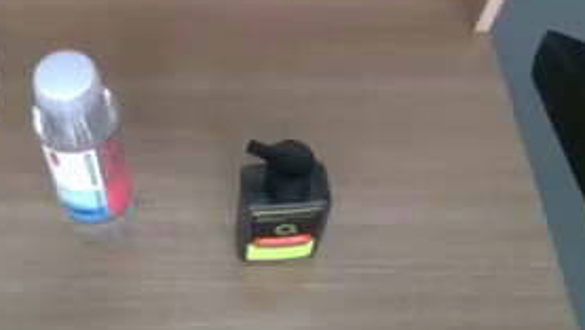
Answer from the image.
- required jaw opening for the bottle at (74, 115) (inches): 2.0
